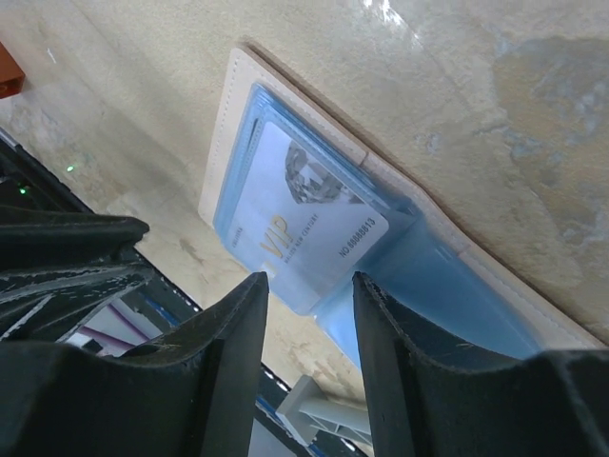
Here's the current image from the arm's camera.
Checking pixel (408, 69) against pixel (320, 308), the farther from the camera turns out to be pixel (320, 308).
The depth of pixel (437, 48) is 93 millimeters.
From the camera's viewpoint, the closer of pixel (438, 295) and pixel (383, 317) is pixel (383, 317).
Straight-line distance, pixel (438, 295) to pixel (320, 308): 64 millimeters.
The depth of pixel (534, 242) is 107 millimeters.
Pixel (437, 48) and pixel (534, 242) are 61 millimeters apart.
